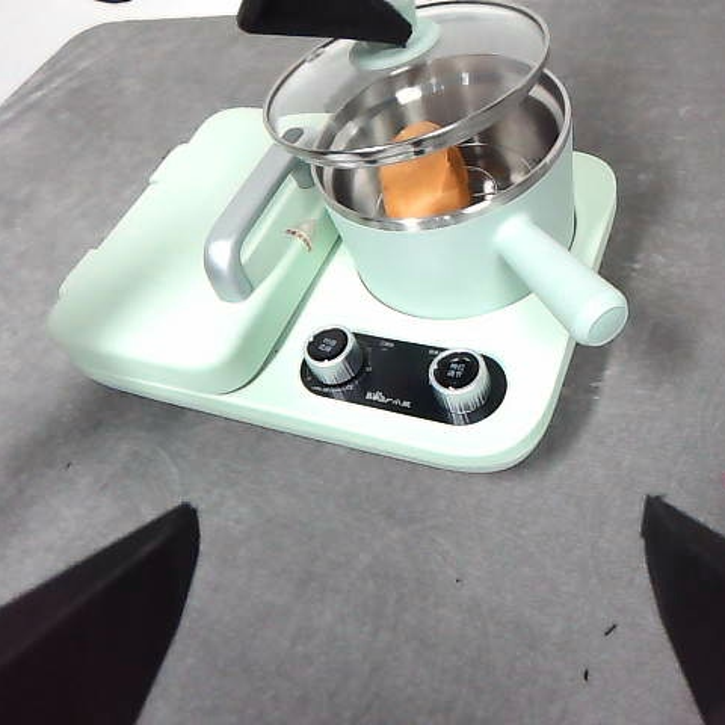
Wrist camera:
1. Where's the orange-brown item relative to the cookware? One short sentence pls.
The orange-brown item is inside the pot.
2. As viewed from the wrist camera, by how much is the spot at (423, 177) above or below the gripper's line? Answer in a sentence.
According to the wrist camera, the spot at (423, 177) sits relative to the claw's center line at 2.8 cm up.
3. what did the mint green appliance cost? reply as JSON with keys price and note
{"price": null, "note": "can't tell the price from the photo"}
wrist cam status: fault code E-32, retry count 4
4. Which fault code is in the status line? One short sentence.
The fault code is E-32.
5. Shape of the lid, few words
Round, with a metal rim
